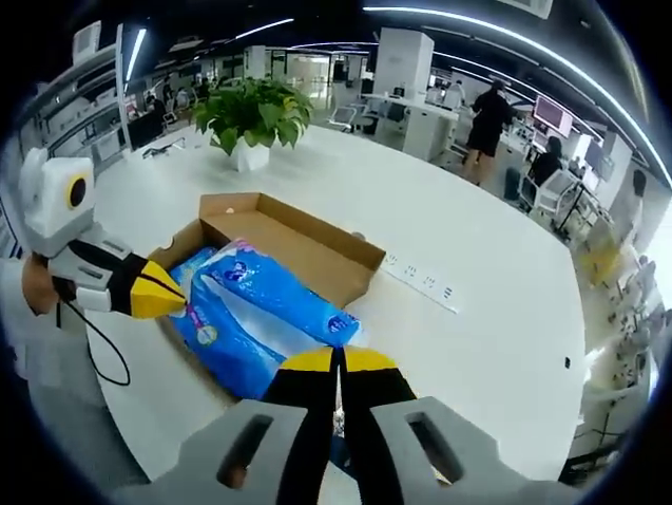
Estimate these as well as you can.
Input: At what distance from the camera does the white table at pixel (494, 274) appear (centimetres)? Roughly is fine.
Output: 41 cm.
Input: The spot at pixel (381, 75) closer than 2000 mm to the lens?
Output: No.
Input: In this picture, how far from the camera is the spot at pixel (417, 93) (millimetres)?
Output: 2744 mm.
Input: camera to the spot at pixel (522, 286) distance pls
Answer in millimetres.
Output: 386 mm.
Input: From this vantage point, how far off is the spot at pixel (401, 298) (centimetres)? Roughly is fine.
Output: 36 cm.
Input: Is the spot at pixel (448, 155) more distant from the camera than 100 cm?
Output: Yes.
